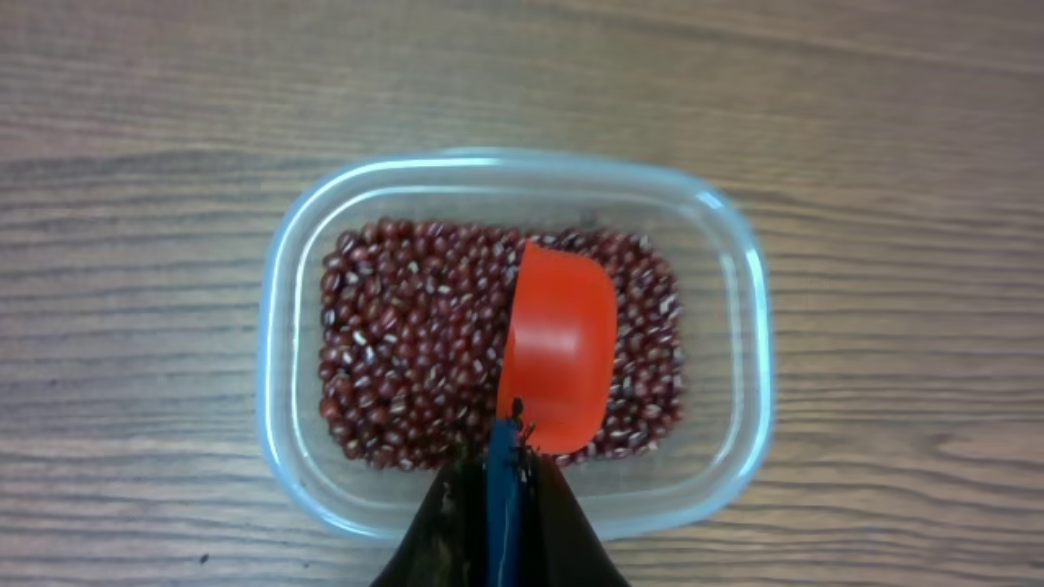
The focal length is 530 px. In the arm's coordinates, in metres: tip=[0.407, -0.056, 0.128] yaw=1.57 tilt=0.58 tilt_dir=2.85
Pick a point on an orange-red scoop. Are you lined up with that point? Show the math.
Orange-red scoop: at (557, 362)
Going straight down, the gripper lands at: (516, 485)
Error right in the picture: about 0.019 m
Error up in the picture: about 0.021 m
Picture right, in the arm's axes = (cos(yaw), sin(yaw)) = (cos(1.57), sin(1.57)) = (0.001, 1.000)
Picture up, in the arm's axes = (-sin(yaw), cos(yaw)) = (-1.000, 0.001)
Move = error right * picture right + error up * picture up = 0.019 * (0.001, 1.000) + 0.021 * (-1.000, 0.001) = (-0.021, 0.019) m
New position = tip + move = (0.407, -0.056) + (-0.021, 0.019) = (0.386, -0.037) m
Distance to move = sqrt((-0.021)^2 + 0.019^2) = 0.028 m
Lined up (within 0.02 m)? 0.028 >= 0.02, so no
